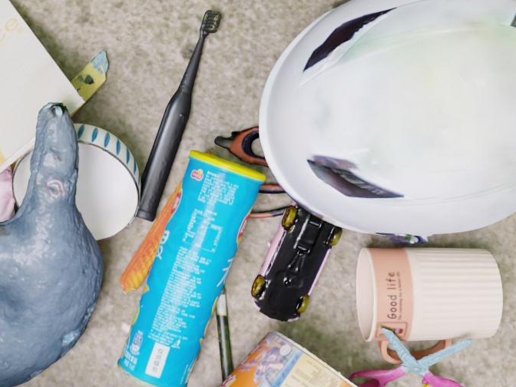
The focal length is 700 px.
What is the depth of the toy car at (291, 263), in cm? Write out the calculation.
Edge pixels: (316, 216), (268, 316)
True size parallel to the image plane ≈ 10.4 cm
Size in pixels = sqrt((316 - 268)^2 + (316 - 216)^2) = 111 px
Distance from the camera = focal length * true size / size in pixels = 700 * 10.4 / 111 = 65.6 cm
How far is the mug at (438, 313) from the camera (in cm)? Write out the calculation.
Edge pixels: (356, 305), (502, 305)
True size parallel to the image plane ≈ 13.0 cm
Size in pixels = 502 - 356 = 146 px
Distance from the camera = focal length * true size / size in pixels = 700 * 13.0 / 146 = 62.3 cm
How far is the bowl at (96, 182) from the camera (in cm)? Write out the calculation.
Edge pixels: (12, 184), (140, 184)
True size parallel to the image plane ≈ 12.0 cm
Size in pixels = 140 - 12 = 128 px
Distance from the camera = focal length * true size / size in pixels = 700 * 12.0 / 128 = 65.6 cm
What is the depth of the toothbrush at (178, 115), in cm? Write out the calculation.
Edge pixels: (211, 10), (141, 218)
True size parallel to the image plane ≈ 21.2 cm
Size in pixels = sqrt((211 - 141)^2 + (218 - 10)^2) = 219 px
Distance from the camera = focal length * true size / size in pixels = 700 * 21.2 / 219 = 67.8 cm
